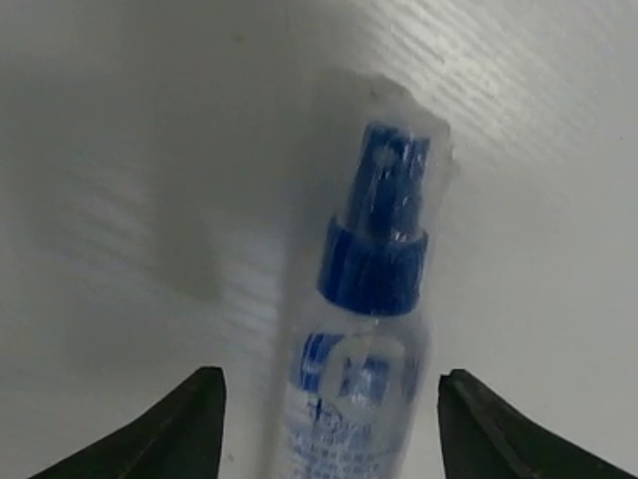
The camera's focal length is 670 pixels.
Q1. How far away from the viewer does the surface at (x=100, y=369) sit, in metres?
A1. 0.166 metres

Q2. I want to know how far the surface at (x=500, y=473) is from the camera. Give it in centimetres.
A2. 8.9 centimetres

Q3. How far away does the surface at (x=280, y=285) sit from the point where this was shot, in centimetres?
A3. 16.1 centimetres

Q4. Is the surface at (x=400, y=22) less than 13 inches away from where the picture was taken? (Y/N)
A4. Y

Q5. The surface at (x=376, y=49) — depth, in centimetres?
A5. 14.0 centimetres

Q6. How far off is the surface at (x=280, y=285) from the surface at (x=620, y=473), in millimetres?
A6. 93 millimetres

